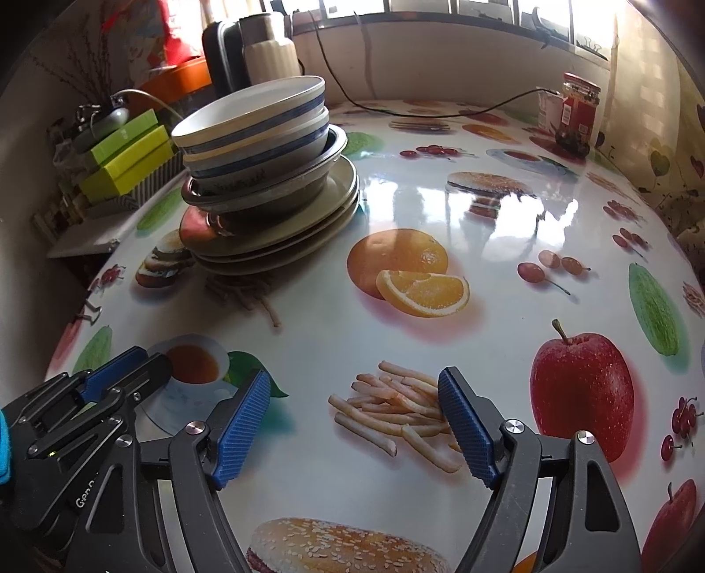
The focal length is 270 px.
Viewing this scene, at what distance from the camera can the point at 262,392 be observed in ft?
0.351

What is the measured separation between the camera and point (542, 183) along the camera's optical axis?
219 millimetres

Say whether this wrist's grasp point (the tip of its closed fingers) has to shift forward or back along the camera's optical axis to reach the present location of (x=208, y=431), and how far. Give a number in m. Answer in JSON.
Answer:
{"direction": "back", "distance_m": 0.060}

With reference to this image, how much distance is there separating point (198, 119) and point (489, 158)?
30.1 centimetres

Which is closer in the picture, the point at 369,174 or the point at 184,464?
the point at 184,464

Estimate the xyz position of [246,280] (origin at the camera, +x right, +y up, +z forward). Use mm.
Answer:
(-74, 14, 181)

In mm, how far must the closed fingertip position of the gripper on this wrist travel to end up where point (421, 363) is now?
33

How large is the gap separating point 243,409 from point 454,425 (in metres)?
0.079

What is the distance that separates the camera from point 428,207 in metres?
0.204

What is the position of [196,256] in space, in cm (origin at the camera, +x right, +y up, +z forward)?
(-11.4, 3.1, 17.3)

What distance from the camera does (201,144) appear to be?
0.118 meters

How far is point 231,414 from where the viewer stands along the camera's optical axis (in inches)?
3.14

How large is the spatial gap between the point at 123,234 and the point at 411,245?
42.8cm

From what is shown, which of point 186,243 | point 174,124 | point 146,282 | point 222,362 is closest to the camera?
point 222,362

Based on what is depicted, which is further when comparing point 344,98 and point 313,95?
point 344,98

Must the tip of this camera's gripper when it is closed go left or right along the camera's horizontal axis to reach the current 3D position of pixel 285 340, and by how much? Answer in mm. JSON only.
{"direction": "left", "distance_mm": 39}

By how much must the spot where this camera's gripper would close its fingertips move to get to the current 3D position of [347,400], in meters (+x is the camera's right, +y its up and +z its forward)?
(-0.003, -0.012, -0.006)

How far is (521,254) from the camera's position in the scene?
0.535 feet

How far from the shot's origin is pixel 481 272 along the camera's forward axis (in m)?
0.158

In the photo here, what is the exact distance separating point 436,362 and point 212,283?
164mm

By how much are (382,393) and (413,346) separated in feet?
0.097

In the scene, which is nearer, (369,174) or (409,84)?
(369,174)

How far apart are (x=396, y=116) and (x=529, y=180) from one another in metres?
0.270

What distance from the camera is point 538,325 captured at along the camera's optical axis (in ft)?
0.426

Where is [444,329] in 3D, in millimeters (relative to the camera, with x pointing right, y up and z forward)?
(50, -16, 139)

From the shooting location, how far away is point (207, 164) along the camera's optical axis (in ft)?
0.425

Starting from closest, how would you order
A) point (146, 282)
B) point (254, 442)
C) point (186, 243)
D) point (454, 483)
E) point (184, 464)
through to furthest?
1. point (184, 464)
2. point (454, 483)
3. point (254, 442)
4. point (186, 243)
5. point (146, 282)
